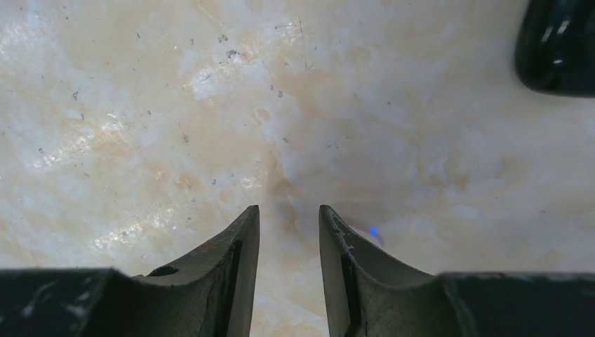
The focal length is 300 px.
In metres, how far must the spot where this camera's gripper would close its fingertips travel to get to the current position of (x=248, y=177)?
0.03

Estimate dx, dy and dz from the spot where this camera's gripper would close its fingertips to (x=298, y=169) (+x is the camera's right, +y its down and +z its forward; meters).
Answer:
(0.004, -0.021, 0.006)

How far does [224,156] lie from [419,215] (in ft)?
0.35

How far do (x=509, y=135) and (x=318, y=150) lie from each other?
0.09 m

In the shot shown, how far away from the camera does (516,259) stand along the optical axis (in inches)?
6.19

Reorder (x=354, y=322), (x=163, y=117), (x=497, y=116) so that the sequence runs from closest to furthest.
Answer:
(x=354, y=322) → (x=497, y=116) → (x=163, y=117)

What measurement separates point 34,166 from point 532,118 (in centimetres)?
26.3

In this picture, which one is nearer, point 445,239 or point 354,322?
point 354,322

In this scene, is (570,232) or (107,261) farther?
(107,261)

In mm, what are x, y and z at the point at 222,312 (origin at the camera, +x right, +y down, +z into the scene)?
(-17, 33, 70)

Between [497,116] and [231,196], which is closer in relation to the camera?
[497,116]

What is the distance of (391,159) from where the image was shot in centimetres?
14.6

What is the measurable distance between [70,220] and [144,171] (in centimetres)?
7.1

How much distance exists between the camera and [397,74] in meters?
0.13

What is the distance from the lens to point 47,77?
155 millimetres

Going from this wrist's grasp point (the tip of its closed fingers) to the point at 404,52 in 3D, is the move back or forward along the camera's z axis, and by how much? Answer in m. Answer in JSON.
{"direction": "back", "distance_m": 0.022}

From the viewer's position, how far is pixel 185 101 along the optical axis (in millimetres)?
149

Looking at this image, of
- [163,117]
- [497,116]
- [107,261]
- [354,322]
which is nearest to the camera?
[354,322]

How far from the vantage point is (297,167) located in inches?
6.09

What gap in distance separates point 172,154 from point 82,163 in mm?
58

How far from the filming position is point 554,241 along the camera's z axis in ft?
0.49

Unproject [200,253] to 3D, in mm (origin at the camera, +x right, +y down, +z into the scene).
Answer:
(-28, 24, 88)

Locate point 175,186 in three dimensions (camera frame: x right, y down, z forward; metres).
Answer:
(-0.068, 0.009, 0.170)

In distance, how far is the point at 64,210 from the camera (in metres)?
0.19

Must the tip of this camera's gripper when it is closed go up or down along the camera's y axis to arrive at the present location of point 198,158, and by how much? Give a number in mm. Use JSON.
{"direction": "up", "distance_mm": 27}

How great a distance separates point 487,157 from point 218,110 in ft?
0.42

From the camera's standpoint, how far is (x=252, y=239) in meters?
0.12
